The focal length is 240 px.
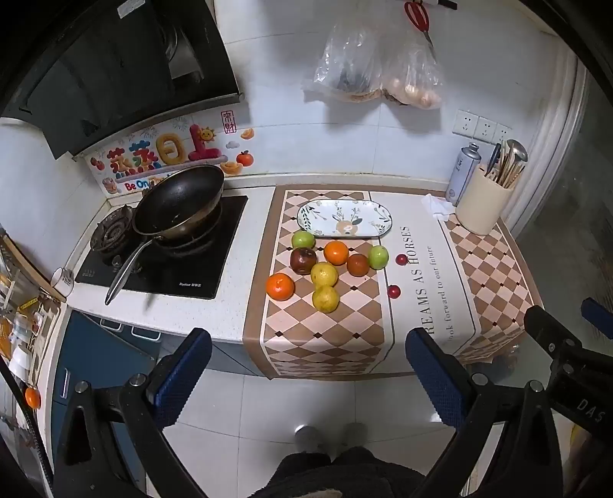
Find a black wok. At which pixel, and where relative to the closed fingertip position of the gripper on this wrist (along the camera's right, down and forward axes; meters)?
[179, 201], offset (-0.426, -0.228, 0.545)

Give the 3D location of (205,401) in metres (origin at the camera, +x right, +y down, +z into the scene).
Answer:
(-0.565, 0.771, 1.024)

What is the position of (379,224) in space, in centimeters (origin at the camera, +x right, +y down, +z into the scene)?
(20.9, -10.4, 66.0)

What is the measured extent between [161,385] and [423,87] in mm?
685

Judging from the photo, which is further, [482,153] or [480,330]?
[482,153]

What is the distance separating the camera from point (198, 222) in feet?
1.799

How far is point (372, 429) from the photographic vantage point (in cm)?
91.3

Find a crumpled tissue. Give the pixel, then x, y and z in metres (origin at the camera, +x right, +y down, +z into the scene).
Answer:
[436, 204], at (0.442, -0.191, 0.709)

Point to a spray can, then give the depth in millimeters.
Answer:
[462, 174], 627 millimeters

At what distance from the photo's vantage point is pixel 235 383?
43.09 inches

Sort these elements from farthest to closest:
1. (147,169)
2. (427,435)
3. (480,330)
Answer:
(427,435)
(147,169)
(480,330)

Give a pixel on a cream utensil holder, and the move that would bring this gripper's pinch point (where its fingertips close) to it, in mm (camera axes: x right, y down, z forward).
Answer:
[485,204], offset (540, -204, 424)

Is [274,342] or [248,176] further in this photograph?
[248,176]

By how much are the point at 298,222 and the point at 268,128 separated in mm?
321

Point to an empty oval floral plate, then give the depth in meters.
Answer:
(345, 217), 0.685 meters

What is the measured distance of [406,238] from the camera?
2.091ft

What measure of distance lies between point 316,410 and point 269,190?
1.029 m

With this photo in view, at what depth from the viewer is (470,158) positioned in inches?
22.47

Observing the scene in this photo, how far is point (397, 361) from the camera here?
0.541 meters

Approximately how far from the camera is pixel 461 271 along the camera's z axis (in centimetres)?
55.7

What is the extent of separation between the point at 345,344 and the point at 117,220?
3.142 ft

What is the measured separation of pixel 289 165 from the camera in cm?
75.9
